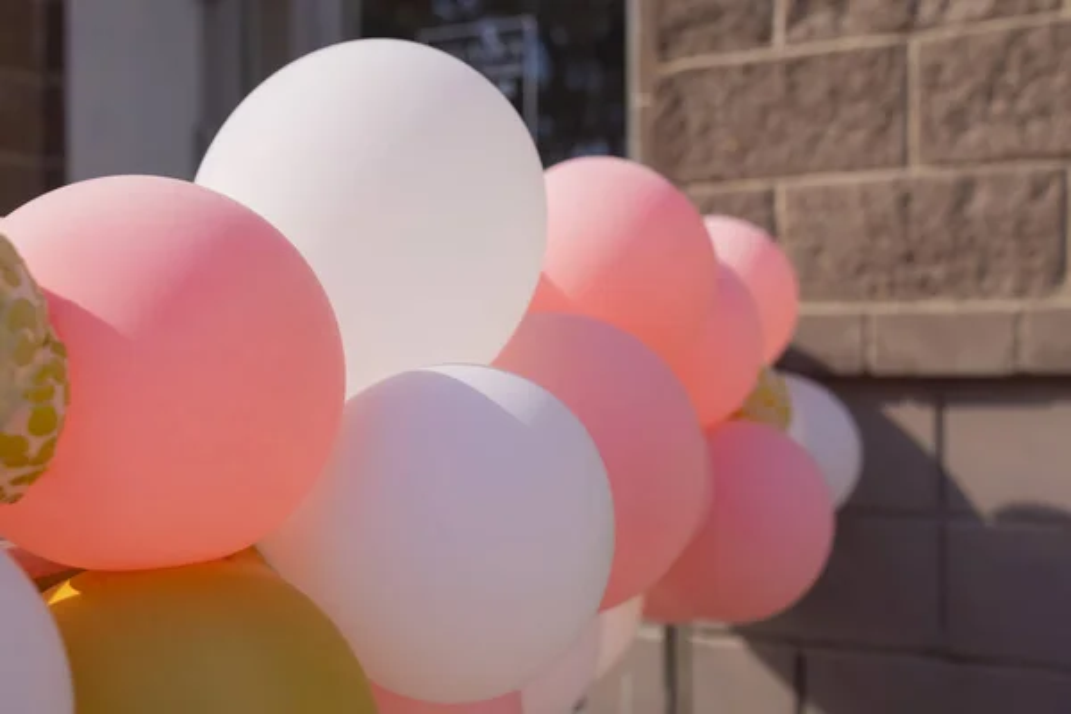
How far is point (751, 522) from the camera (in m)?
1.489
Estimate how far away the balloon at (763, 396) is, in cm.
164.6
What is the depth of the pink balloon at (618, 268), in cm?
131.0
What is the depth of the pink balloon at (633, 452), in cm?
117.1
